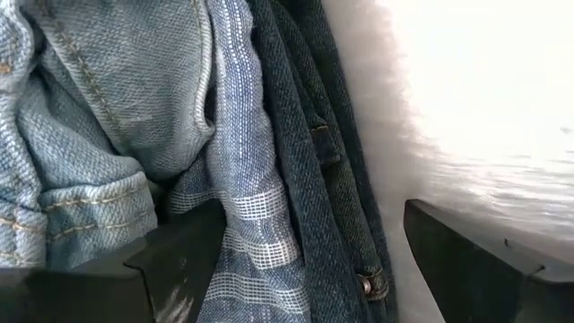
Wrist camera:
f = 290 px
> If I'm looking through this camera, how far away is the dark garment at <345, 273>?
around 3.9 inches
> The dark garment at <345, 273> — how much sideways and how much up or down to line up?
right 0.3 inches and down 0.5 inches
